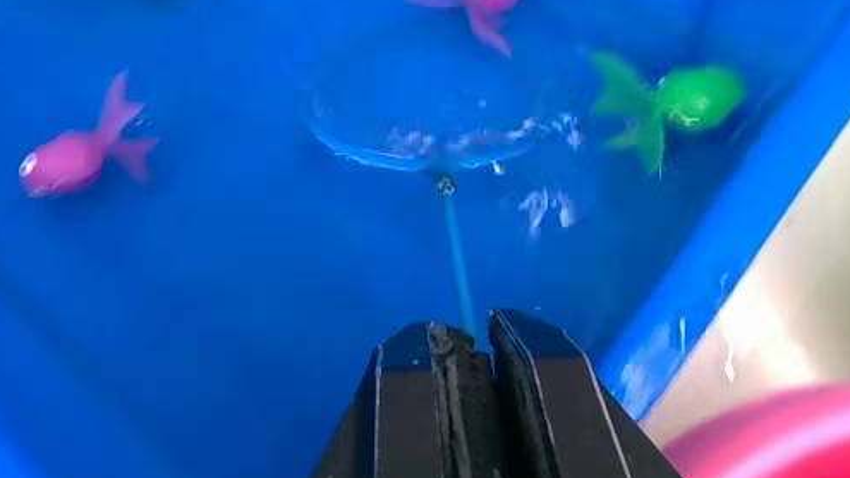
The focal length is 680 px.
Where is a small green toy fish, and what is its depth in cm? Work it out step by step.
Location: (692, 100)
Edges: (657, 170), (669, 73)
Apparent size = √((669 − 657)² + (170 − 73)²) = 98 px
True size ≈ 2.6 cm
Depth = focal length × true size ÷ apparent size = 680 × 2.6 ÷ 98 = 18.0 cm
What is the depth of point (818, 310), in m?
0.180
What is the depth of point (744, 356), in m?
0.177
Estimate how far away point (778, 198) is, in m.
0.110
